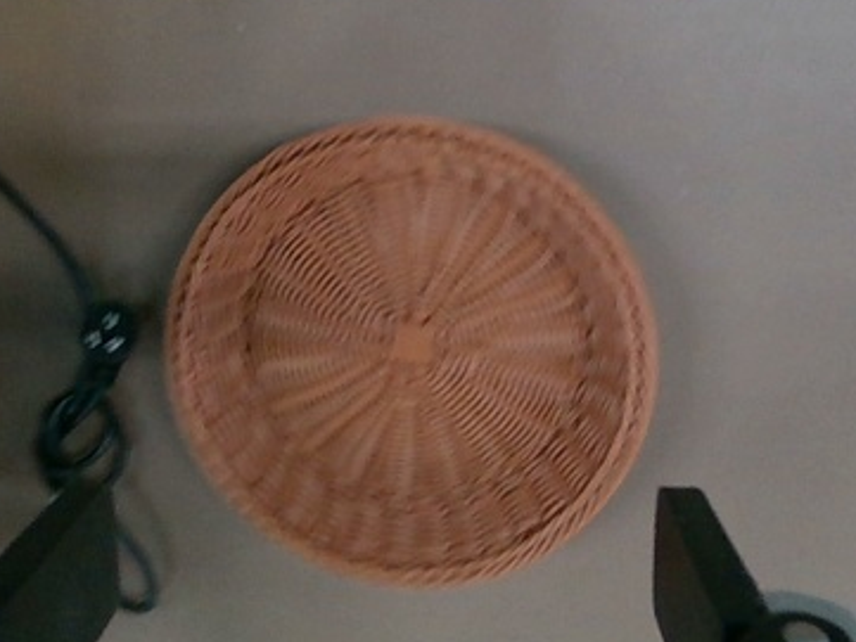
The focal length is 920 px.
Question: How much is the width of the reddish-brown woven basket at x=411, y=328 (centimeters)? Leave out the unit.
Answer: 28.9

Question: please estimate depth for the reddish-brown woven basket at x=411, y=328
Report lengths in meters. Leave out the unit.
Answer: 0.582

